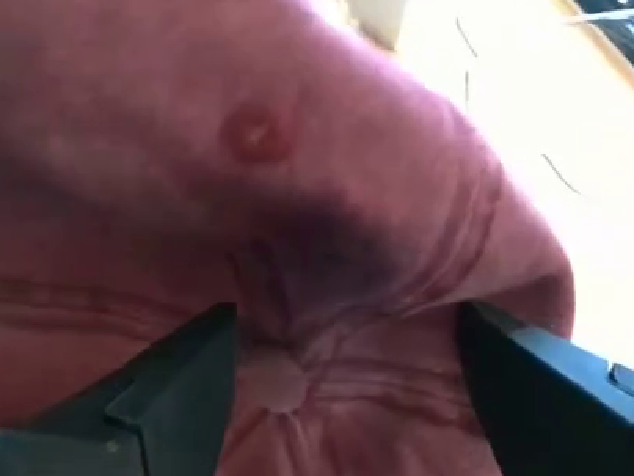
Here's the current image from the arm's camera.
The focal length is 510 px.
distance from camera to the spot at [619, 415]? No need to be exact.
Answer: 6cm or so.
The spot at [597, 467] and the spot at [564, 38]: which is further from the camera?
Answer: The spot at [564, 38], it's more distant.
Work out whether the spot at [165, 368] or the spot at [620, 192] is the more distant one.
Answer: The spot at [620, 192], it's more distant.
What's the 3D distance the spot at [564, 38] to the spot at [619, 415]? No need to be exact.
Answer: Roughly 52cm.
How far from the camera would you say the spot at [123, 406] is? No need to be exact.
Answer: Estimated at 6cm.
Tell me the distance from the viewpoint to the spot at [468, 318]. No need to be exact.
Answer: Estimated at 10cm.
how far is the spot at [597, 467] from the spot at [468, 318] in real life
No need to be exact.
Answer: That's roughly 4cm.
